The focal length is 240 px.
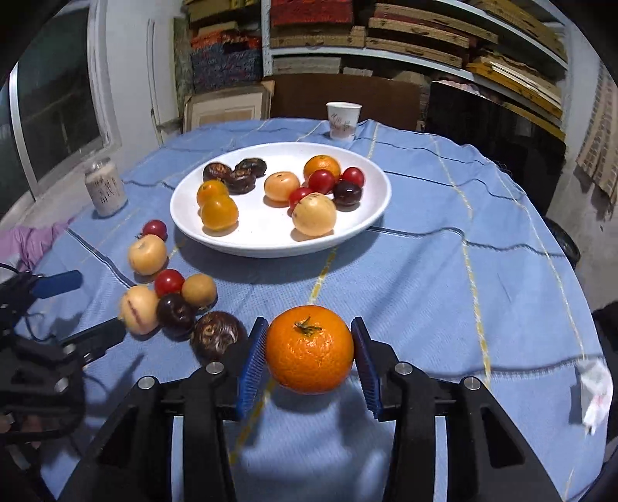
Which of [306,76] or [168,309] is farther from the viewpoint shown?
[306,76]

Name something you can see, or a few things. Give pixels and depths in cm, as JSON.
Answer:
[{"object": "mandarin", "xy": [310, 348], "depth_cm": 9.6}]

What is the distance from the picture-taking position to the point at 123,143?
928 mm

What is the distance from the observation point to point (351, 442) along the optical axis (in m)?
0.110

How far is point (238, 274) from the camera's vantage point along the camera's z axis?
20.5 centimetres

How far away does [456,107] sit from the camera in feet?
2.743

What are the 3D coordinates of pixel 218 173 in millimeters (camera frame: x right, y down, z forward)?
(-123, -119, 284)

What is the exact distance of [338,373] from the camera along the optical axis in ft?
0.318

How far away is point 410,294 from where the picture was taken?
0.602 ft

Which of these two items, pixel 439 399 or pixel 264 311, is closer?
pixel 439 399

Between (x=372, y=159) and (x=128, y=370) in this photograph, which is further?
(x=372, y=159)

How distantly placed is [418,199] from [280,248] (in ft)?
0.736

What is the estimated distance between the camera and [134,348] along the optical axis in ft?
0.481

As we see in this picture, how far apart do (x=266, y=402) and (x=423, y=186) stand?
1.155 ft

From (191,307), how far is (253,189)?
18.4cm

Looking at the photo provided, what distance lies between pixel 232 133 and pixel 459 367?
65.7 cm

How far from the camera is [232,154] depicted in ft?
1.059

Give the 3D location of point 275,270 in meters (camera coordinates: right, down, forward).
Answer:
(-0.031, 0.006, 0.209)
